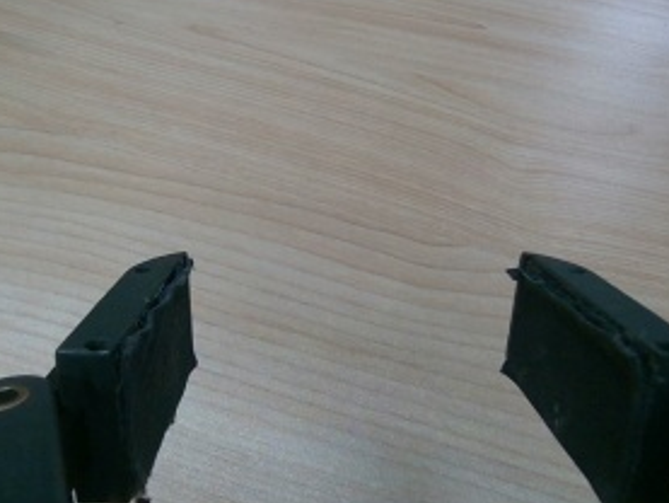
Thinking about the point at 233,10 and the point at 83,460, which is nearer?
the point at 83,460

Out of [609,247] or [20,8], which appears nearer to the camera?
[609,247]

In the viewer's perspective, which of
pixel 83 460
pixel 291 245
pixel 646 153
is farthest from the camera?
pixel 646 153

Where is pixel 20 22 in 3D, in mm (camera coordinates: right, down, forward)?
(-156, -113, 251)

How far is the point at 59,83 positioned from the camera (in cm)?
22.4

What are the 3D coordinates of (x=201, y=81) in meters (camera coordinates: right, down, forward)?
(-0.060, -0.076, 0.233)

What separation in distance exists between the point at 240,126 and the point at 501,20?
16.2 cm

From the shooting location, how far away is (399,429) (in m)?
0.145

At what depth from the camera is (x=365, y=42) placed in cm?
26.2

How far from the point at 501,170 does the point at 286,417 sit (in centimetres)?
13.1

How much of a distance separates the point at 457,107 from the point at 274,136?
84mm

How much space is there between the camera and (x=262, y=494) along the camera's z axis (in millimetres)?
131

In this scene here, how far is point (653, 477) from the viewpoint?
2.79 inches

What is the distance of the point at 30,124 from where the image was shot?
0.207 metres

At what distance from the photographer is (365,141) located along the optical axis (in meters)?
0.217

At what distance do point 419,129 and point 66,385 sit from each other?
0.186 metres

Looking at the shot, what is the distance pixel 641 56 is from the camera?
273 millimetres

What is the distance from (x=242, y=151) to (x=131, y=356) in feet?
0.485

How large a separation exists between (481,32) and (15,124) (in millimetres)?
226

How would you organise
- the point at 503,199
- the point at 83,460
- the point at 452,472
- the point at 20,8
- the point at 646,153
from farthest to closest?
the point at 20,8
the point at 646,153
the point at 503,199
the point at 452,472
the point at 83,460

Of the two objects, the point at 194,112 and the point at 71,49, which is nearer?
the point at 194,112

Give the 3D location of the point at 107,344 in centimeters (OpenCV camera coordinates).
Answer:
(-3.0, 1.2, 6.8)

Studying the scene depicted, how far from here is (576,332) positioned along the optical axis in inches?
3.19
